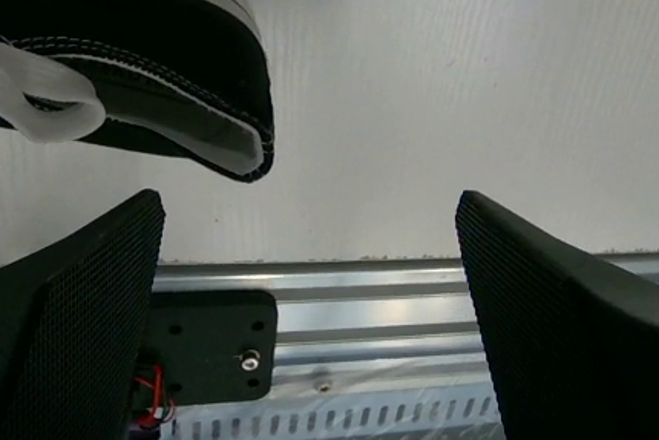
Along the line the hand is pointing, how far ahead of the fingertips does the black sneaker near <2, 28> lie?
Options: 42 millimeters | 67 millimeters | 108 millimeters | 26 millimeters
42 millimeters
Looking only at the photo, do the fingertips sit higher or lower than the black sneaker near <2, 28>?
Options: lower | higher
lower
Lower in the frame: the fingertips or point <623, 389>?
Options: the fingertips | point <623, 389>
point <623, 389>
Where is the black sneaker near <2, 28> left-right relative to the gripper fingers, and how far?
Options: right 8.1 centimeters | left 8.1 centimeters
left 8.1 centimeters
